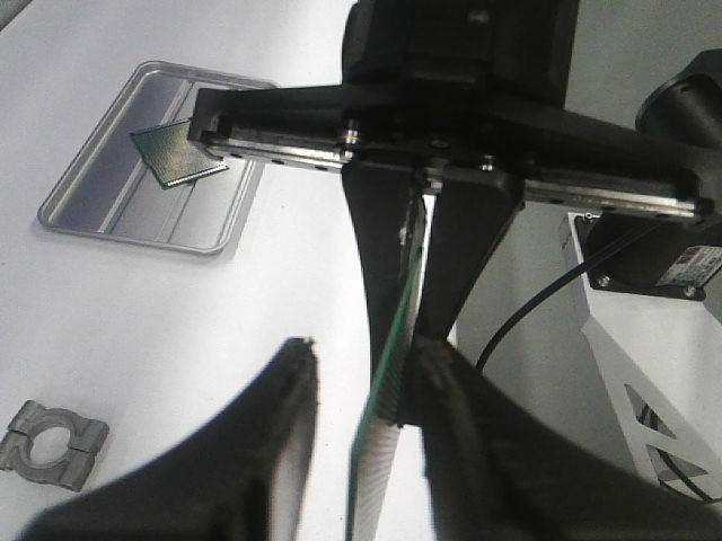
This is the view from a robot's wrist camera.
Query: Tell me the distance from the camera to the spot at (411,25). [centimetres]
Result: Approx. 15.5cm.
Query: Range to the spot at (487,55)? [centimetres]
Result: Approx. 14.3cm.
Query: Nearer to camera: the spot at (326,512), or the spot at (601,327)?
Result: The spot at (326,512).
